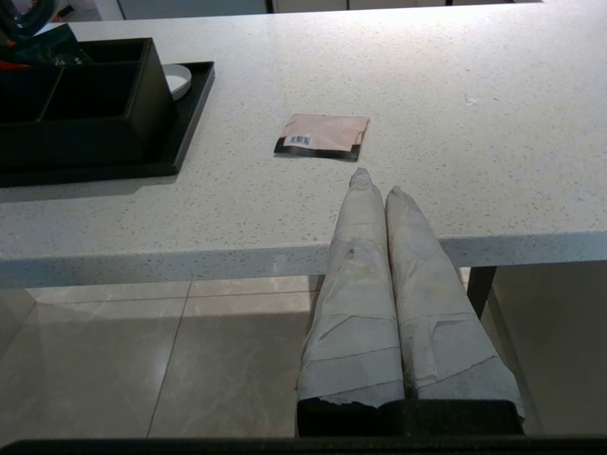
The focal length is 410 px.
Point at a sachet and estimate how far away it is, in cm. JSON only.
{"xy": [322, 135], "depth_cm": 44.6}
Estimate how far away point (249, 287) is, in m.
1.395
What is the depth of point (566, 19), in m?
0.685
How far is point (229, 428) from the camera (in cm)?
107.8
